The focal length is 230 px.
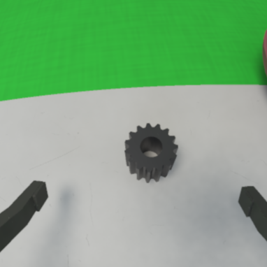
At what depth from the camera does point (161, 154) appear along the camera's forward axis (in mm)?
134

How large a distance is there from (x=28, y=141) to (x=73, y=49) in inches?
3.96

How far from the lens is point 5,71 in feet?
0.663

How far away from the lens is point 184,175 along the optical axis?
0.498ft

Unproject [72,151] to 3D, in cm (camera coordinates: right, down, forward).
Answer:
(-4.3, 1.3, 16.1)

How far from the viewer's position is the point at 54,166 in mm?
156

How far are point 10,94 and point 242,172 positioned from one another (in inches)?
7.96

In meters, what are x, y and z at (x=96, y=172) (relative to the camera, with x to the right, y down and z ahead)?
(-0.025, 0.026, 0.154)

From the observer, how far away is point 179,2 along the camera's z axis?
0.248 metres

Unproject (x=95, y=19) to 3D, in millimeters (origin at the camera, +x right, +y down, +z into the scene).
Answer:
(-42, -125, 233)

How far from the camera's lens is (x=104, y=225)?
0.451 feet

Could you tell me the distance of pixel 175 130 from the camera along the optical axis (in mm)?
167

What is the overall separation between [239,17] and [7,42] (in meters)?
0.273

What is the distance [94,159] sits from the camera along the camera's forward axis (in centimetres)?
15.8

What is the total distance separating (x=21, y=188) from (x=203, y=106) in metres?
0.150

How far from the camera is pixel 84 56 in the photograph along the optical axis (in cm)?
20.5
